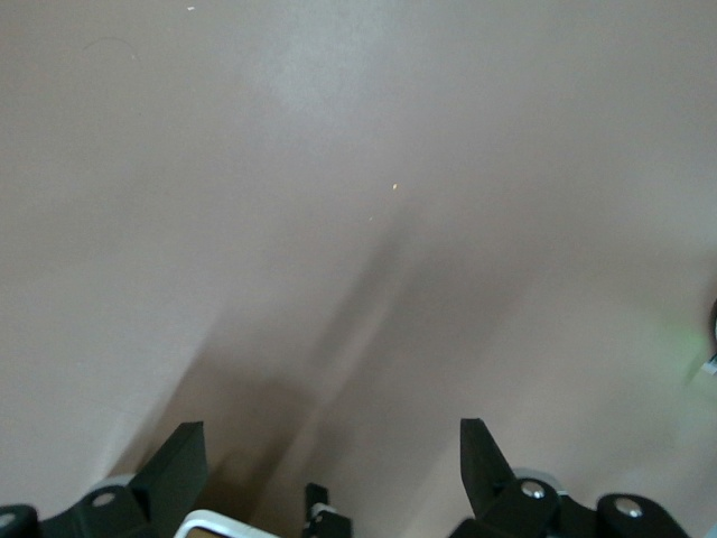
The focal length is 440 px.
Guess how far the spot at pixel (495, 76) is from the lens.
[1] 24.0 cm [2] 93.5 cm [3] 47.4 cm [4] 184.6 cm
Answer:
3
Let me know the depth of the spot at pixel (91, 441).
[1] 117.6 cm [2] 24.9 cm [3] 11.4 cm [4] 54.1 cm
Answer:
4
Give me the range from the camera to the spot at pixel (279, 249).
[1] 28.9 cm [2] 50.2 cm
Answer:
2
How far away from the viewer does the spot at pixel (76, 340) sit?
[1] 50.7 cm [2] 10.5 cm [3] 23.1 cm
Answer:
1
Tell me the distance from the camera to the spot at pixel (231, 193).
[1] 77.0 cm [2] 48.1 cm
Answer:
2
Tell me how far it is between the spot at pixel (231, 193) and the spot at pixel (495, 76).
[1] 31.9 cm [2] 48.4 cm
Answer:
1
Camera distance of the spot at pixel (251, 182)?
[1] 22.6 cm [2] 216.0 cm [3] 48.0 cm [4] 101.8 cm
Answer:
3
